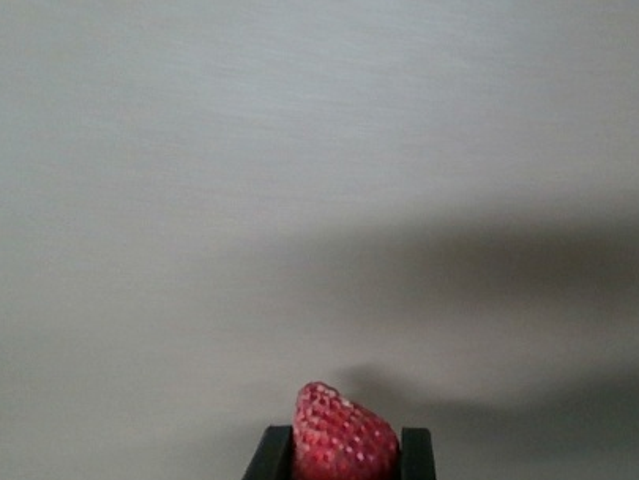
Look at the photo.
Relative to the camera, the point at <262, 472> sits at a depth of 0.139 m.
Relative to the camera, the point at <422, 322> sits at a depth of 0.179 m.
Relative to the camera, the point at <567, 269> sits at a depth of 0.167 m.
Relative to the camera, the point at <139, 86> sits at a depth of 0.186 m.
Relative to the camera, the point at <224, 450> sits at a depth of 0.199 m.
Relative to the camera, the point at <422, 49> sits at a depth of 0.167 m.
